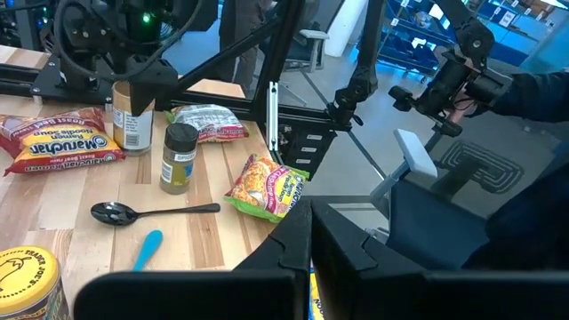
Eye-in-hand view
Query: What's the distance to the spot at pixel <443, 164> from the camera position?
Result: 1193 mm.
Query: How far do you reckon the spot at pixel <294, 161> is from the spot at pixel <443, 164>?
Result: 729 mm.
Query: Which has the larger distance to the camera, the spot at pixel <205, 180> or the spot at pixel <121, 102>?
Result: The spot at pixel <205, 180>.
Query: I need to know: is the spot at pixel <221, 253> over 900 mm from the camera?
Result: No.
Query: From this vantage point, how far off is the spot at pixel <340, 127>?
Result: 807 mm.
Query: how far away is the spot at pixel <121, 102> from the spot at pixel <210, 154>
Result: 177 mm.
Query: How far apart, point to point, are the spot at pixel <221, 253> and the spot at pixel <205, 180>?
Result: 144 mm.
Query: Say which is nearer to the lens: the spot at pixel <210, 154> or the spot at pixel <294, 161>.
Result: The spot at pixel <210, 154>.
